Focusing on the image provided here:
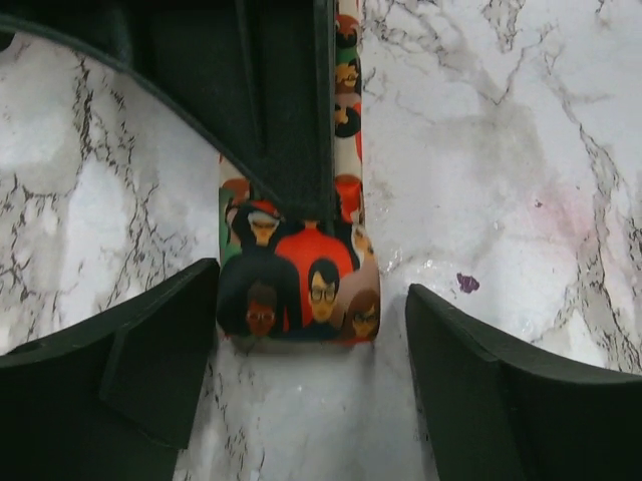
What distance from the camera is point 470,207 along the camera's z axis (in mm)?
167

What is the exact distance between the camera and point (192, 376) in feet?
0.382

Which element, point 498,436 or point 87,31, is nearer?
point 498,436

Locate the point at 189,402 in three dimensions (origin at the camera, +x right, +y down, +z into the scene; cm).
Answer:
(-4.0, 4.6, 11.5)

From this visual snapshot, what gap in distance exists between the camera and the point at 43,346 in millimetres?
70

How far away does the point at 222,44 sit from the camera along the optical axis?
0.120 m

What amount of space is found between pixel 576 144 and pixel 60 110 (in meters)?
0.233

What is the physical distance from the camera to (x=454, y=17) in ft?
0.650

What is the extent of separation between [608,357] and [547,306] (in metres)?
0.029

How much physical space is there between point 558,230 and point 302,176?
11.3 centimetres

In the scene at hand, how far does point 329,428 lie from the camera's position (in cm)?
13.9

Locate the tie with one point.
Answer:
[301,291]

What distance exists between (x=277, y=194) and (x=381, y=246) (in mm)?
49

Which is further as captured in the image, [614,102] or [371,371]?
[614,102]

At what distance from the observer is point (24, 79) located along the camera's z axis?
17.6 centimetres

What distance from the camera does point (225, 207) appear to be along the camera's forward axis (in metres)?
0.136

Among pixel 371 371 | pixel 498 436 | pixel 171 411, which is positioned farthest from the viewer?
pixel 371 371

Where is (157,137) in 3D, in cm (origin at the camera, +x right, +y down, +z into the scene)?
(-7.2, -4.7, 17.0)
